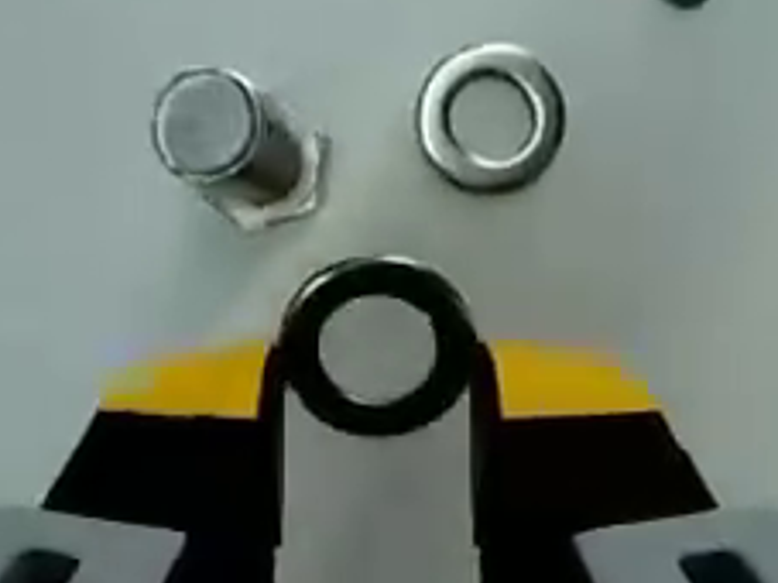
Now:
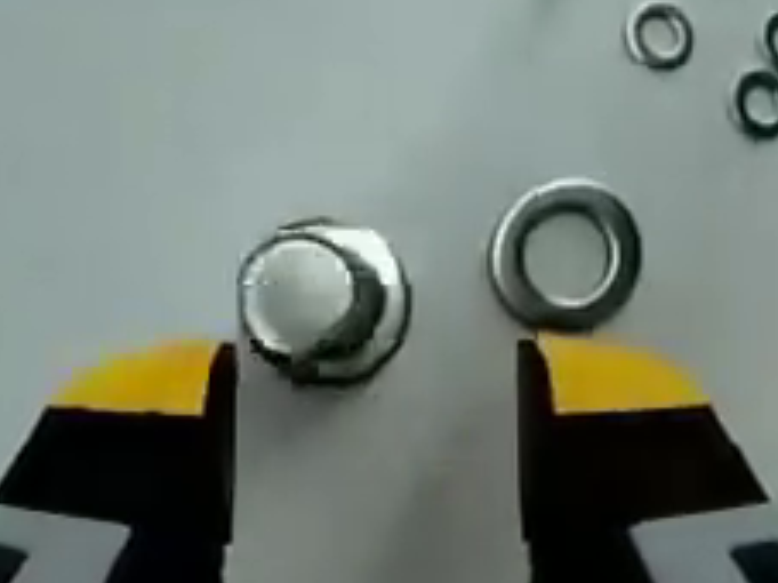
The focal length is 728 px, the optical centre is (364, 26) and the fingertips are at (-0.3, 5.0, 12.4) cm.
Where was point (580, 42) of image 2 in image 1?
out of view
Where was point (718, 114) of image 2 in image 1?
out of view
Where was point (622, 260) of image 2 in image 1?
[547, 123]
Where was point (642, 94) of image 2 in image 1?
out of view
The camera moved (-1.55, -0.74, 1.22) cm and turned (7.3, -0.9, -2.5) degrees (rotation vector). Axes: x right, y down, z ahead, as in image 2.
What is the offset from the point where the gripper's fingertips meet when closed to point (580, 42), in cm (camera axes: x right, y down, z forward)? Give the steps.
Match in image 1: out of view, so can't triangulate
Depth ≈ 18.2 cm
Right of the camera ≈ 5.6 cm
Down from the camera ≈ 0.4 cm
From the fingertips = (right, down, depth) − fingertips = (5.6, 0.4, 18.2) − (-0.3, 5.0, 12.4) = (5.9, -4.6, 5.8) cm
Between the fingers? no
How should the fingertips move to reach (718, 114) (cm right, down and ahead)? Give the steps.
Match in image 1: out of view, so can't triangulate
Depth ≈ 17.3 cm
Right of the camera ≈ 9.2 cm
Down from the camera ≈ 2.3 cm
From the fingertips = (right, down, depth) − fingertips = (9.2, 2.3, 17.3) − (-0.3, 5.0, 12.4) = (9.5, -2.7, 4.9) cm
Between the fingers? no
